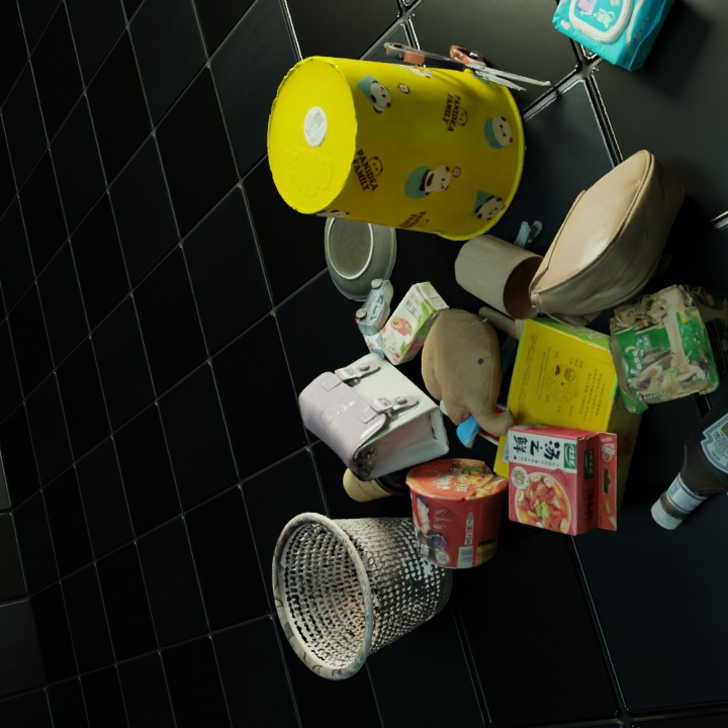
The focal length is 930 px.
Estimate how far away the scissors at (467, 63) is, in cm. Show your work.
Opposite edges: (385, 43), (552, 84)
True span across the view ≈ 21.6 cm
Span in pixels = √((552 − 385)² + (84 − 43)²) = 172 px
Depth = focal length × true span / span in pixels = 930 × 21.6 / 172 = 116.8 cm
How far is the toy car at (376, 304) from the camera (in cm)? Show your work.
Opposite edges: (389, 280), (362, 334)
True span across the view ≈ 8.9 cm
Span in pixels = √((389 − 362)² + (334 − 280)²) = 60 px
Depth = focal length × true span / span in pixels = 930 × 8.9 / 60 = 137.9 cm
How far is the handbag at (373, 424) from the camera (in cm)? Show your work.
Opposite edges: (324, 372), (421, 463)
True span across the view ≈ 18.7 cm
Span in pixels = √((421 − 324)² + (463 − 372)²) = 133 px
Depth = focal length × true span / span in pixels = 930 × 18.7 / 133 = 130.8 cm
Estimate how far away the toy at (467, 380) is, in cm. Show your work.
Opposite edges: (462, 309), (484, 430)
True span across the view ≈ 15.7 cm
Span in pixels = √((484 − 462)² + (430 − 309)²) = 123 px
Depth = focal length × true span / span in pixels = 930 × 15.7 / 123 = 118.7 cm
